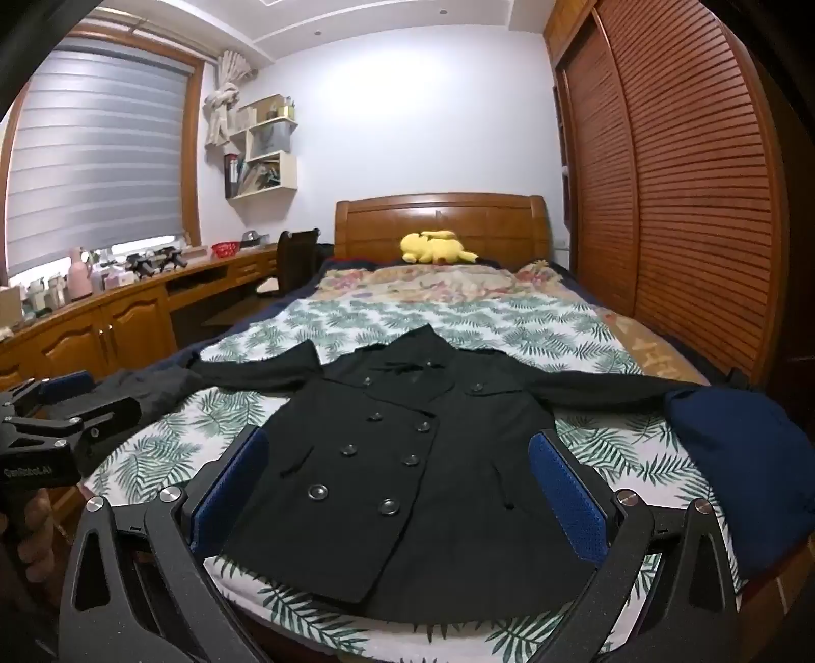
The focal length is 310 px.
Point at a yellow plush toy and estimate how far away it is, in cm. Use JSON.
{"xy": [437, 247], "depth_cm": 181.7}
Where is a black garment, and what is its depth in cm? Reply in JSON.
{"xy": [397, 500], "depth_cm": 32.1}
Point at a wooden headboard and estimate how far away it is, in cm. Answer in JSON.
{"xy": [508, 229], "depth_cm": 187.9}
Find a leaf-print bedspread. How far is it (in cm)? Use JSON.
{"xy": [553, 334], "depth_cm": 77.1}
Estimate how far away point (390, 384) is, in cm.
61.2
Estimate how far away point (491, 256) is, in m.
1.906
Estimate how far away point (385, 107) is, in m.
1.825
